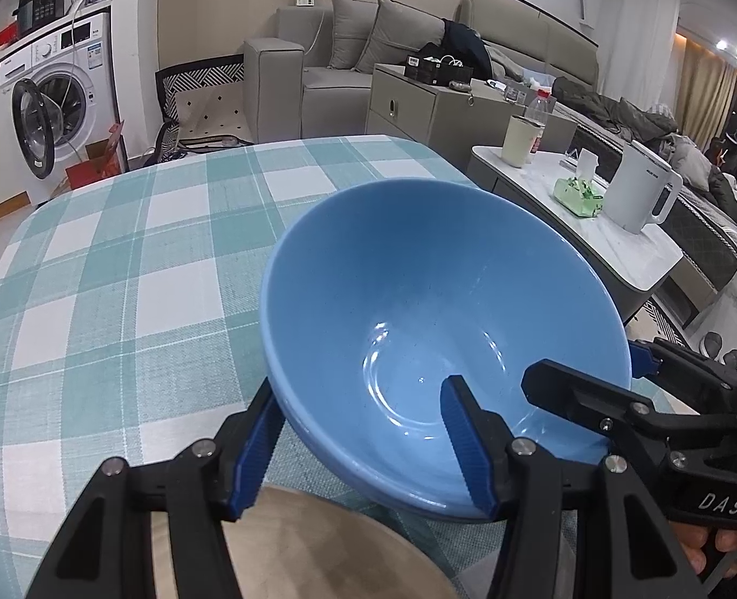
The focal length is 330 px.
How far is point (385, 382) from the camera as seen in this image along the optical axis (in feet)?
0.599

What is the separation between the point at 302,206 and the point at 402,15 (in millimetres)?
1563

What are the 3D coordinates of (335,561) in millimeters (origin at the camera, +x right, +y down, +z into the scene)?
(-15, 126, 122)

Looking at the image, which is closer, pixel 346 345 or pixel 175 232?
pixel 346 345

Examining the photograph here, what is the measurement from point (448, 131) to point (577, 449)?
3.048ft

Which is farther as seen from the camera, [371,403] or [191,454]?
[371,403]

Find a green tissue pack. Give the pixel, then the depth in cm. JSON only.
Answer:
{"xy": [578, 197], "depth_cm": 62.5}

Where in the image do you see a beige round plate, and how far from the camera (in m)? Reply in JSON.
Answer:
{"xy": [341, 574], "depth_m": 0.119}

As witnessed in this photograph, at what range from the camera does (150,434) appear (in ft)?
0.541

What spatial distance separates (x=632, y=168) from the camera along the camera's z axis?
1.962 ft

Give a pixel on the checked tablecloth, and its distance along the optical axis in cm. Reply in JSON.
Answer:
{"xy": [98, 261], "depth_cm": 25.4}

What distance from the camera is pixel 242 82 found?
1.578 metres

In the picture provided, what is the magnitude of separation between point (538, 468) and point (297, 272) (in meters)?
0.114

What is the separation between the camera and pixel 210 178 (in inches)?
14.67

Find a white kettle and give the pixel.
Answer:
(643, 197)

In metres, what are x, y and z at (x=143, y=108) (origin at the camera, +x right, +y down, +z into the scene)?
(-1.021, -0.865, 1.056)

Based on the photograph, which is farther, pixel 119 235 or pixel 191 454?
pixel 119 235

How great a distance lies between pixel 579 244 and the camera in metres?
0.591

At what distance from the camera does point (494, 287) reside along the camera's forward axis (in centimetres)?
19.1

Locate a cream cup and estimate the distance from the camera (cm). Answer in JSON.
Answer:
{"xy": [522, 140], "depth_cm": 71.4}

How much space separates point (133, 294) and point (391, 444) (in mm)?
244

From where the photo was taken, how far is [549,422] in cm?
14.0

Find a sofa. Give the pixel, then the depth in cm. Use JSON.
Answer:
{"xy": [346, 62], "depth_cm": 145.9}
